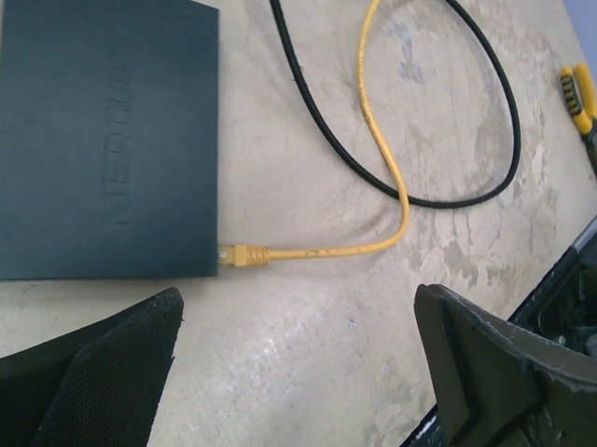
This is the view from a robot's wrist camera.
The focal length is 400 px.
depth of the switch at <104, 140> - 0.201 m
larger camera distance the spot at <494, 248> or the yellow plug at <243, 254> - The spot at <494, 248>
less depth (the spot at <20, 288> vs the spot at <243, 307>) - The spot at <20, 288>
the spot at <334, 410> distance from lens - 0.264 m
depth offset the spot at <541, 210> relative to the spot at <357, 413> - 0.146 m
